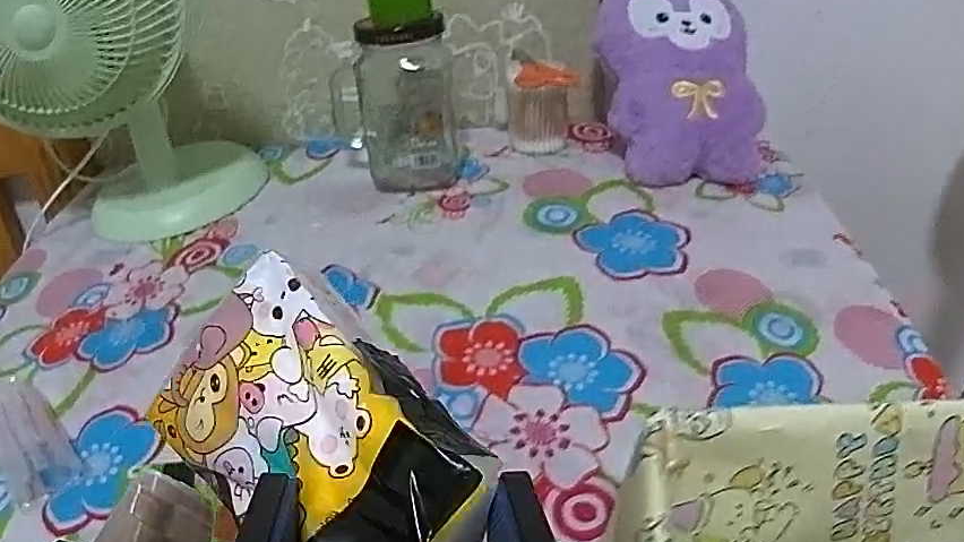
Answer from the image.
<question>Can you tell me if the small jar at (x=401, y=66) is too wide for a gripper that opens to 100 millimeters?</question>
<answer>No</answer>
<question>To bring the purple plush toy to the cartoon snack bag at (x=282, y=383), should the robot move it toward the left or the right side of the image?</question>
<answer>Left</answer>
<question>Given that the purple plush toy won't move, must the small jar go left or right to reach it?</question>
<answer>Right</answer>
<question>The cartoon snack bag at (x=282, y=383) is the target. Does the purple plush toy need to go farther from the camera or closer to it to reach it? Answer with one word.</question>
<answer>Closer</answer>
